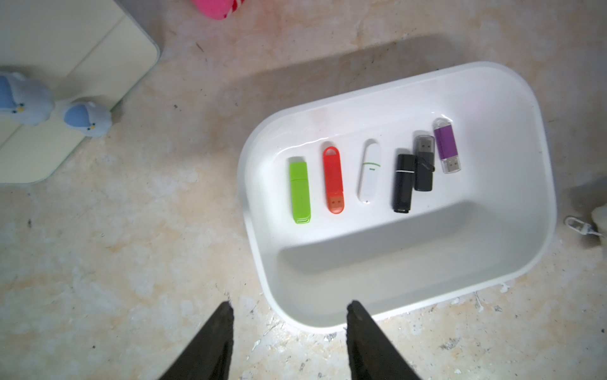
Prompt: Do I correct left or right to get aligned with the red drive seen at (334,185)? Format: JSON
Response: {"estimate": "right"}

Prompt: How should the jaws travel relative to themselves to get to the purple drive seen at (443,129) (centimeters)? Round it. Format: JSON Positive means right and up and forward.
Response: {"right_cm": 15, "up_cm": 4, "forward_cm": 16}

